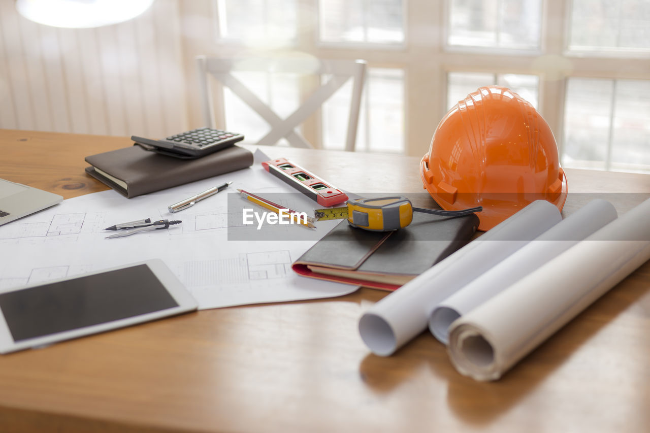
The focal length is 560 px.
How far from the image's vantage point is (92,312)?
24.3 inches

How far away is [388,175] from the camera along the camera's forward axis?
3.60 feet

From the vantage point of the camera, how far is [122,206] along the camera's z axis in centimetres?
94

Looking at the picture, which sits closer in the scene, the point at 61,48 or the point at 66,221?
the point at 66,221

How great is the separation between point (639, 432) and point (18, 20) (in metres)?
3.04

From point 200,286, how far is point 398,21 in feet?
7.54

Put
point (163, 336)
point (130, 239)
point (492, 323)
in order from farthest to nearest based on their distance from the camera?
point (130, 239) > point (163, 336) > point (492, 323)

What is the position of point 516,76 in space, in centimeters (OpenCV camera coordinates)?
(89, -65, 258)

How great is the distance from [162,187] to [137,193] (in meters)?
0.05

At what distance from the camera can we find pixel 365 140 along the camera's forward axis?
298 cm

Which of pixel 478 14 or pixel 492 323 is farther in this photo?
pixel 478 14

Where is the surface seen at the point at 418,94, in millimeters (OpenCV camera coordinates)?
(447, -588, 2678)

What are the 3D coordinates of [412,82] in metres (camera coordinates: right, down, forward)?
(0.42, -0.64, 2.67)

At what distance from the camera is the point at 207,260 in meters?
0.74

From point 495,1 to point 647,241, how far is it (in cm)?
215

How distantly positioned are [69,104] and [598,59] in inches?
99.2

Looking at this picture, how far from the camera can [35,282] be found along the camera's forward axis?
27.1 inches

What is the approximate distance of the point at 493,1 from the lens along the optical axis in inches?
100

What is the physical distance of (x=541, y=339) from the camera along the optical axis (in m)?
0.53

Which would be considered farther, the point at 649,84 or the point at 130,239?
the point at 649,84

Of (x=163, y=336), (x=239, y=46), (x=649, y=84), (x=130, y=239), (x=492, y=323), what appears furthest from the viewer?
(x=239, y=46)

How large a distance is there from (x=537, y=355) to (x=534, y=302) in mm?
53

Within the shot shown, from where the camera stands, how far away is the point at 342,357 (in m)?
0.55
